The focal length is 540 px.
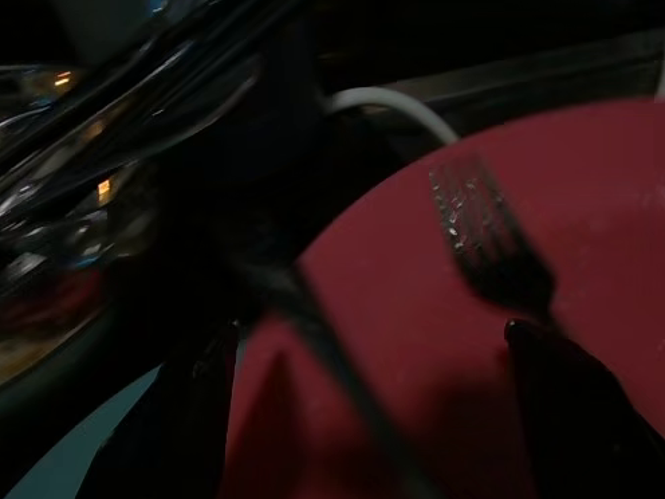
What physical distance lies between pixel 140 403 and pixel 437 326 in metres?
0.09

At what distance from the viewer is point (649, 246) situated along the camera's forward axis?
0.506 feet

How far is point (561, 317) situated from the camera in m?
0.14

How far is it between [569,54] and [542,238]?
30.1 cm

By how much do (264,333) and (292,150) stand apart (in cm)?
15.6

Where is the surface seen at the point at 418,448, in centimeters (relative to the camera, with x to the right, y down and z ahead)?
(2.0, 4.5, 11.8)

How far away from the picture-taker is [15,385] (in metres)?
0.15

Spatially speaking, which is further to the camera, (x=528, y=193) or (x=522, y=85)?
(x=522, y=85)

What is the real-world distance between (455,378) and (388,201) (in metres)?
0.06

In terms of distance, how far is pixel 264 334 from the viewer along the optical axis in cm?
13.7

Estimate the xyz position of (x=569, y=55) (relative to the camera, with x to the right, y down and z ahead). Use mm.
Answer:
(175, -143, 402)

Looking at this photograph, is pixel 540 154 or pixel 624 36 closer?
pixel 540 154

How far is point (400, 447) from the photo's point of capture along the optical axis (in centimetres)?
11.8

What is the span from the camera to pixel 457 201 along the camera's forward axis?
0.17 meters

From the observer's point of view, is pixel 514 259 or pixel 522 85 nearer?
pixel 514 259

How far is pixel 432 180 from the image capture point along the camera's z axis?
168 millimetres

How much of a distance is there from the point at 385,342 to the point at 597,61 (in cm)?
35.8

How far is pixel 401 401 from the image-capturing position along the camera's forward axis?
129mm

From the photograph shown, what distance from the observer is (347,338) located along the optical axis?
141mm

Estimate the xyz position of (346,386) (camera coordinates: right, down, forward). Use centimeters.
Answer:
(0.4, 3.4, 13.2)

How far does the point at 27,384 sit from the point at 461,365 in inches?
4.79
